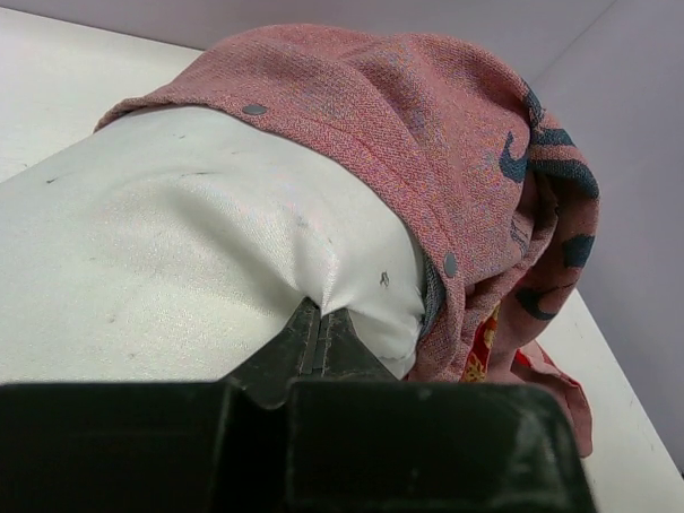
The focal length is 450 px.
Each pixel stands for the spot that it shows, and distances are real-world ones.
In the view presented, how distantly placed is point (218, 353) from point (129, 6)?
0.51m

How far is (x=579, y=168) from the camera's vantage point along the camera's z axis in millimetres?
298

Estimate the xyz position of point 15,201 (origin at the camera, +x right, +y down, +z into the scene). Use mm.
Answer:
(-112, -19, 150)

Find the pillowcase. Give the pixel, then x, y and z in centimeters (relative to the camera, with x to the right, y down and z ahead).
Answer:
(417, 109), at (4.0, -7.7, 23.2)

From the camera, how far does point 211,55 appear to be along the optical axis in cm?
22.9

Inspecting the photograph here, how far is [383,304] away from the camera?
0.17 m

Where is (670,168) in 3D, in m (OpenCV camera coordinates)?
(0.482, -0.128, 0.645)

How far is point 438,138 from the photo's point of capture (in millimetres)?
232

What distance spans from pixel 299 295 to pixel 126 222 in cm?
6.2

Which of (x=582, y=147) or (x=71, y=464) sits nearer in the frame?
(x=71, y=464)

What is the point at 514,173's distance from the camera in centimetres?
28.0

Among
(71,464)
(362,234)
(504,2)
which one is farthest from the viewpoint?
(504,2)

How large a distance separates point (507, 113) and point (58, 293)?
0.895 feet

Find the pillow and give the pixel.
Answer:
(157, 245)

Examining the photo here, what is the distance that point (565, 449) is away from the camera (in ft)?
0.10

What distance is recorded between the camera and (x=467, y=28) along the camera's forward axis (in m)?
0.66

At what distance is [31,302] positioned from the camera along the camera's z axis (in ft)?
0.42

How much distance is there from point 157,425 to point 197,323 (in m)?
0.11
